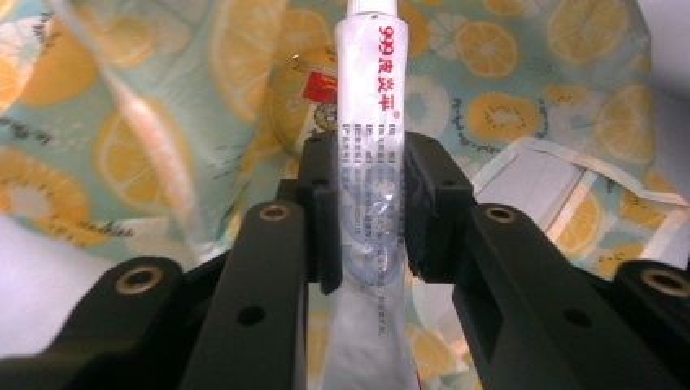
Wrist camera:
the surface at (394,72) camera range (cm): 9
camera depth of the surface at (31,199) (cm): 13
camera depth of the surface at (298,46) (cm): 22
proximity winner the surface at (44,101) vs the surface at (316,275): surface at (316,275)
